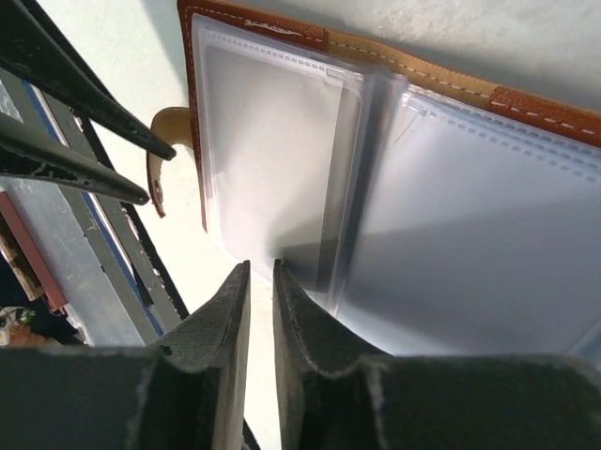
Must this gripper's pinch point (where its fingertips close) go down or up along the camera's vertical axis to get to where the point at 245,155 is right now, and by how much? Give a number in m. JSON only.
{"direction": "up", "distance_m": 0.040}

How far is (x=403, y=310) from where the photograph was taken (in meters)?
0.117

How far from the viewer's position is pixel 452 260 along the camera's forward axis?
0.100 metres

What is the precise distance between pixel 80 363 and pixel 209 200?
12.9 centimetres

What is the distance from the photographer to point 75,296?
1.778 ft

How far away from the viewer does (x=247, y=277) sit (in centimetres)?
12.6

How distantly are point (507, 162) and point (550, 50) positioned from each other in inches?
0.83

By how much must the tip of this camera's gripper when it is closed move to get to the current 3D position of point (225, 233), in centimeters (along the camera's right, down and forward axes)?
(-1.5, -1.3, 1.2)

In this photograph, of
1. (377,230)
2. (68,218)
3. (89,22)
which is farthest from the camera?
(68,218)

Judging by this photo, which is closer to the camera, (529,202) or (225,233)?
(529,202)

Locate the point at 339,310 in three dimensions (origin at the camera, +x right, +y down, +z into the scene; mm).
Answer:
(13, 29, 137)

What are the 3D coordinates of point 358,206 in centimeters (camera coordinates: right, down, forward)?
(1.5, -0.5, 11.2)

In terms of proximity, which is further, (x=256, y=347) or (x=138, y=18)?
(x=256, y=347)

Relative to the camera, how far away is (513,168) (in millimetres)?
84

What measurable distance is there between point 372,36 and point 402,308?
72 millimetres

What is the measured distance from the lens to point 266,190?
132 mm

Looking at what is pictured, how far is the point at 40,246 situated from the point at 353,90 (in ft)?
2.017

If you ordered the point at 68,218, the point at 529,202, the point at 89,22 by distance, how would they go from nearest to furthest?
1. the point at 529,202
2. the point at 89,22
3. the point at 68,218

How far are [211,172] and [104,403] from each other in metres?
0.123

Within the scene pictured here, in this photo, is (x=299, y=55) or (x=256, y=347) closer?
(x=299, y=55)

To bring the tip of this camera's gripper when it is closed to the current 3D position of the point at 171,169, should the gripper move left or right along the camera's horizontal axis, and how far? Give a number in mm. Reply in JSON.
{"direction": "left", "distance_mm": 50}

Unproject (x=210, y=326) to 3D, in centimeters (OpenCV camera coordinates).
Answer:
(-1.9, 2.2, 8.6)

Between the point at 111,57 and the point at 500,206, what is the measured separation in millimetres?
185

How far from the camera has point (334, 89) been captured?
3.90 inches

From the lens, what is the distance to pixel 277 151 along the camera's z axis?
120 millimetres

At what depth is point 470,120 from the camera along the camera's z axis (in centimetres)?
8.5

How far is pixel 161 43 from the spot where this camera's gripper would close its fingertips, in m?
0.098
